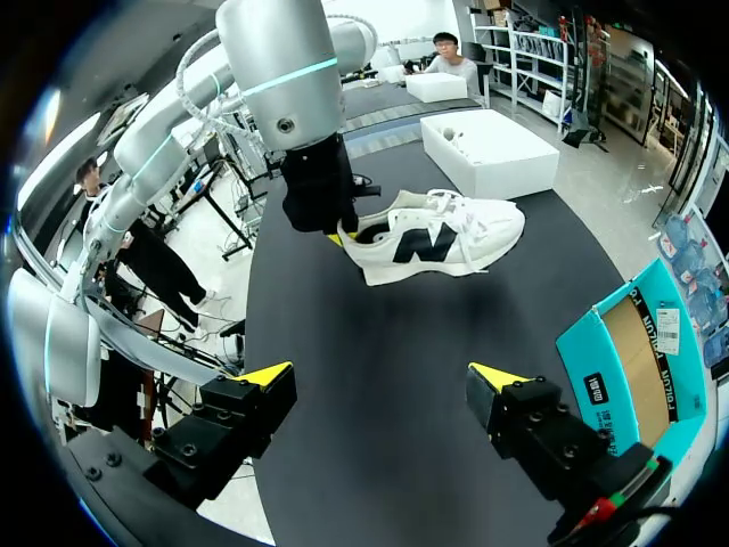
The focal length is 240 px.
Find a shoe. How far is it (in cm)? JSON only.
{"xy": [447, 233], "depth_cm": 32.2}
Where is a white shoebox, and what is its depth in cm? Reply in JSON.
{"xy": [502, 168], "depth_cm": 49.1}
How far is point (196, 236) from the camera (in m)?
2.563
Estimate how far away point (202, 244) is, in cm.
237.1
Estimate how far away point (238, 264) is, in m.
1.926
